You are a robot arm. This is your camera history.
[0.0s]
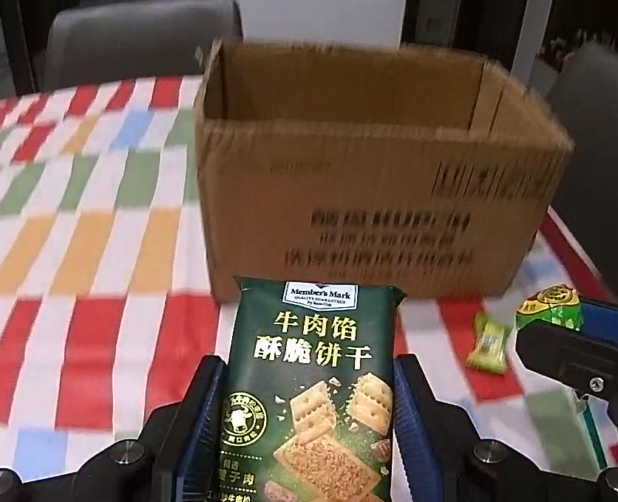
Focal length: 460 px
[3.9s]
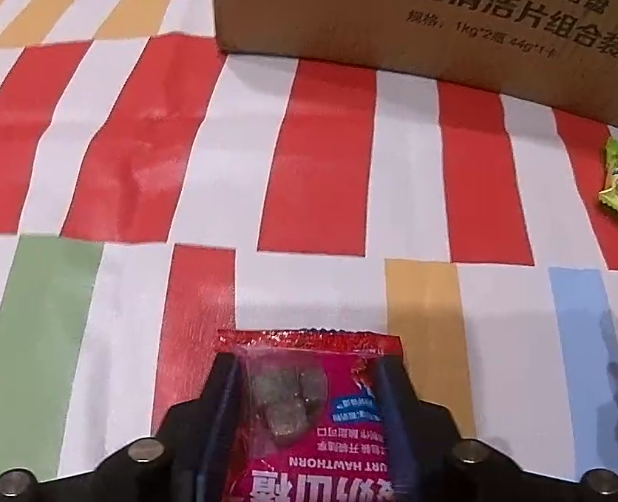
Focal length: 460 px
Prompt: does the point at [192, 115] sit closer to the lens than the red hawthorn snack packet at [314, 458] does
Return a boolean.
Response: false

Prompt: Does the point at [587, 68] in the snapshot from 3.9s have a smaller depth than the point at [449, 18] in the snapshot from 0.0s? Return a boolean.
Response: true

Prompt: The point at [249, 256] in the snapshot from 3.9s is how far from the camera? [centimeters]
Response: around 15.2 cm

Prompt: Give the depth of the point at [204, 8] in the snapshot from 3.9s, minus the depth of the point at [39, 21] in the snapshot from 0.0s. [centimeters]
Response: -247.5 cm

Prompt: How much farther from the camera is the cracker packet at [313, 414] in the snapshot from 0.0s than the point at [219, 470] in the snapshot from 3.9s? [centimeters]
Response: 2.6 cm

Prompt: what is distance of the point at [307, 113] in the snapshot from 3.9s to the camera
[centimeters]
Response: around 18.4 cm

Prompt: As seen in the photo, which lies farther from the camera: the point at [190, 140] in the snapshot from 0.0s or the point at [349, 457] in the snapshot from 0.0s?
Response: the point at [190, 140] in the snapshot from 0.0s

